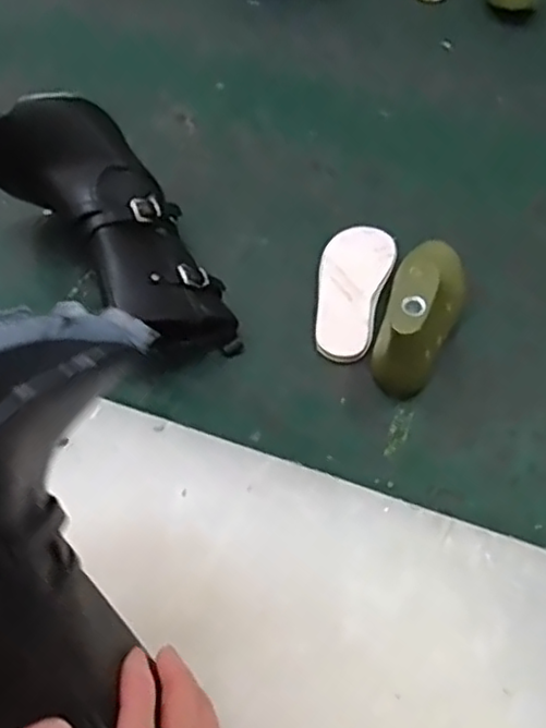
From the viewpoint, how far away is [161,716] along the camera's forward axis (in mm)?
312

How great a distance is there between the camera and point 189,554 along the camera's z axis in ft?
1.335

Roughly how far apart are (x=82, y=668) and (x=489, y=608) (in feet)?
0.722

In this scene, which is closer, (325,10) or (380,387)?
(380,387)

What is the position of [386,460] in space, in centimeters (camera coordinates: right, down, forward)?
(7.8, 6.6, 48.9)

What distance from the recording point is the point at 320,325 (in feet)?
1.824

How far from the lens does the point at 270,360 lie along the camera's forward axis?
1.779ft

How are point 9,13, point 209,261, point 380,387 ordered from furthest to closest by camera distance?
point 9,13 > point 209,261 > point 380,387

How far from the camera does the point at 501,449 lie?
0.505 meters

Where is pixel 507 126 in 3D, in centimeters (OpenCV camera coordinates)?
(22.5, -22.7, 69.9)

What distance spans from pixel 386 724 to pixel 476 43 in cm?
70.0

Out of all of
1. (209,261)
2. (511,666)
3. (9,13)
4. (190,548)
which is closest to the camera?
(511,666)

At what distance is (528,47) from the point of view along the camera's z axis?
2.574 ft

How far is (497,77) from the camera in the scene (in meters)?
0.749

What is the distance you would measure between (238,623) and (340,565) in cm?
6.6

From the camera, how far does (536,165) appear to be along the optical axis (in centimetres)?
66.6

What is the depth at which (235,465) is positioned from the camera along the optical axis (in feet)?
1.439

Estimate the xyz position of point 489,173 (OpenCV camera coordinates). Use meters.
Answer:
(0.196, -0.171, 0.656)

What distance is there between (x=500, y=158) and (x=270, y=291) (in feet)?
0.865

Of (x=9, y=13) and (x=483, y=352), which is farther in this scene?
(x=9, y=13)

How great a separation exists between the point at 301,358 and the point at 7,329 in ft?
0.914

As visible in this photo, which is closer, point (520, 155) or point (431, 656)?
point (431, 656)

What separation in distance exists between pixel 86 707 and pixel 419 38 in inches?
28.87
